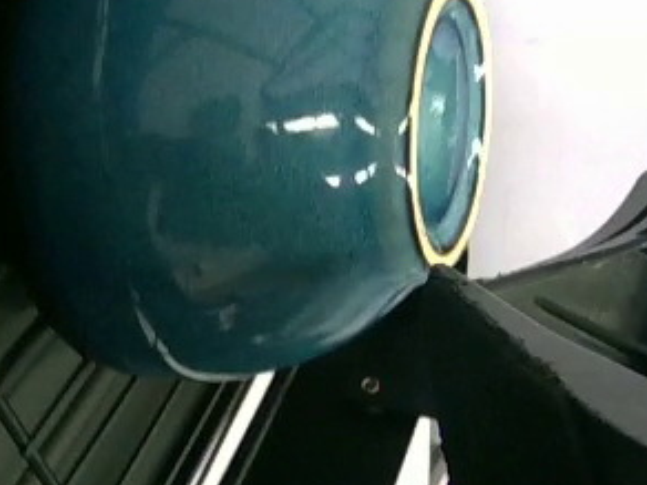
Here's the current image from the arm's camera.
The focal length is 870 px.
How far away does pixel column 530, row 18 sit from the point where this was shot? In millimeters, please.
627 mm
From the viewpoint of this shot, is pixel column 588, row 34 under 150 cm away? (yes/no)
Yes
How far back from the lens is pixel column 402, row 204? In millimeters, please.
159 mm
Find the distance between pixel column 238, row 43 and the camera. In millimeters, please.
149 mm
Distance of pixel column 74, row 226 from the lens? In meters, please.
0.156 m
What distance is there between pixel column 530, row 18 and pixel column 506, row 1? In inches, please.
0.8 in
